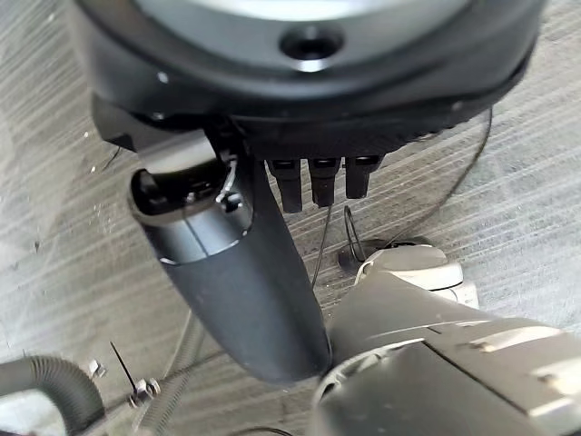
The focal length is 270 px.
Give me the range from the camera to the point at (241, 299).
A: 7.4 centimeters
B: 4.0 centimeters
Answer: A
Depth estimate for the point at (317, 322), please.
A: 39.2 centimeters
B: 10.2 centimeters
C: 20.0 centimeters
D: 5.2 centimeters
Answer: B
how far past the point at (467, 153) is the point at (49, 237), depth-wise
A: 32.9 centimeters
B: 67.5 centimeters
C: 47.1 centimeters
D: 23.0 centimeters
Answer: A
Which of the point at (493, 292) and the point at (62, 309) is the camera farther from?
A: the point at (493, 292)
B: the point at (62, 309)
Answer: B
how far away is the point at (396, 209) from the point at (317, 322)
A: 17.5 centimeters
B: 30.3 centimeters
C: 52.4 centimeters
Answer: C
